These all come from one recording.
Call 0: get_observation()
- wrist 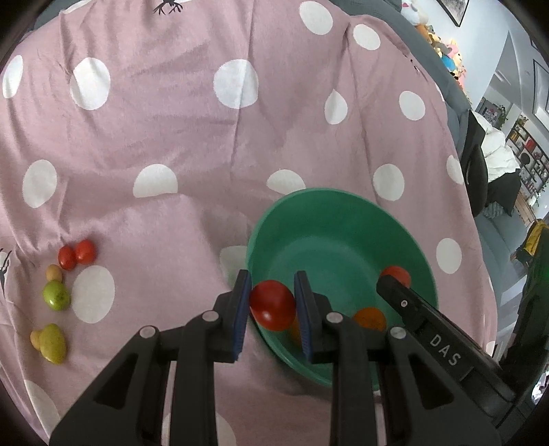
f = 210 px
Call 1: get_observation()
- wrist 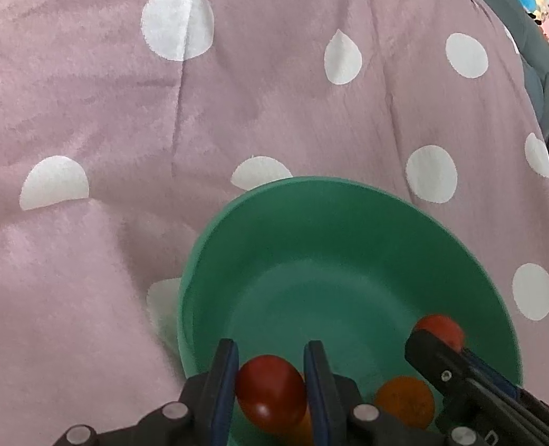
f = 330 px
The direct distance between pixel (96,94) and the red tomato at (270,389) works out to 254mm.
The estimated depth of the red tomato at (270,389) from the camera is 96mm.
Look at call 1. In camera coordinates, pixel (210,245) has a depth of 153mm.
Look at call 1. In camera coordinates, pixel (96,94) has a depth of 224mm.
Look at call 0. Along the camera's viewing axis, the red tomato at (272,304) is 103mm out.
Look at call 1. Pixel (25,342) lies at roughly 155mm from the camera.
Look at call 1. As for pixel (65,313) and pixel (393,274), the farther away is pixel (393,274).
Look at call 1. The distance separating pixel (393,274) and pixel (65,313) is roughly 241mm.
